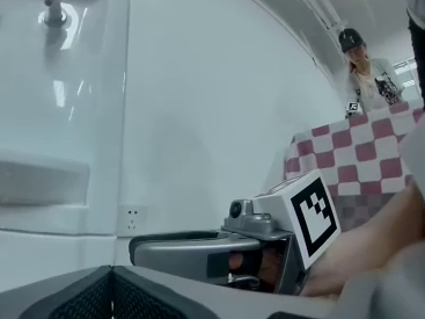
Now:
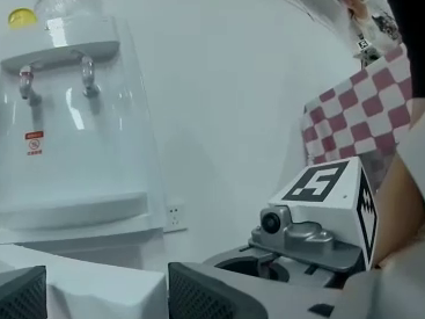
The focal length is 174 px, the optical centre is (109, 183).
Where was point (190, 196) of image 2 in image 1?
[154, 200]
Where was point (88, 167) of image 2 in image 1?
[13, 113]
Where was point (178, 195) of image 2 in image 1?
[141, 195]
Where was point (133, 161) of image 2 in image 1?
[83, 117]
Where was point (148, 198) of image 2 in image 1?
[91, 180]
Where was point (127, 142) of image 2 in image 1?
[83, 89]
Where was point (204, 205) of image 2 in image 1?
[168, 214]
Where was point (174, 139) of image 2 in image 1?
[150, 130]
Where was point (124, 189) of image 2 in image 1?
[57, 157]
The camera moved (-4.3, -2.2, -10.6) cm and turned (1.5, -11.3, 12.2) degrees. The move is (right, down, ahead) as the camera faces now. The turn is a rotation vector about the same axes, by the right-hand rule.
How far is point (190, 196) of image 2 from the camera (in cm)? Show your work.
Same point in image 1: (154, 200)
Lens distortion: too large to triangulate
Estimated depth: about 53.7 cm
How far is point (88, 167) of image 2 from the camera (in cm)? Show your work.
Same point in image 1: (13, 113)
Lens distortion: too large to triangulate
Estimated depth: about 28.3 cm
